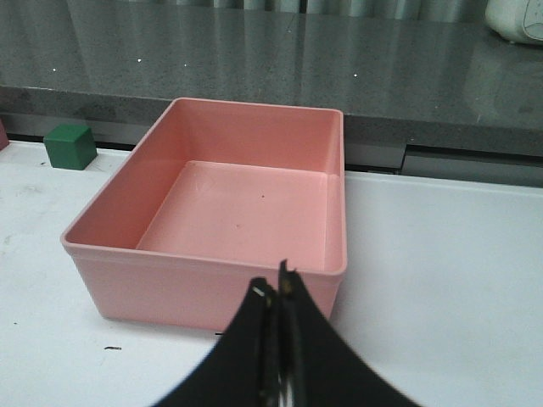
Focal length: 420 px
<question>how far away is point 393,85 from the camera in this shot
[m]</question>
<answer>about 0.692 metres</answer>
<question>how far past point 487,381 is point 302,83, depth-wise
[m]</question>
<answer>about 0.322 metres</answer>
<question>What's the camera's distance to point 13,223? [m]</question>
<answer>about 0.523 metres</answer>
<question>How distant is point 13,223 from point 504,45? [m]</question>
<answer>about 0.957 metres</answer>
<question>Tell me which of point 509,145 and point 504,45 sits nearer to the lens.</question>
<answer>point 509,145</answer>
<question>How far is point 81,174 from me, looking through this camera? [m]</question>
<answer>about 0.615 metres</answer>
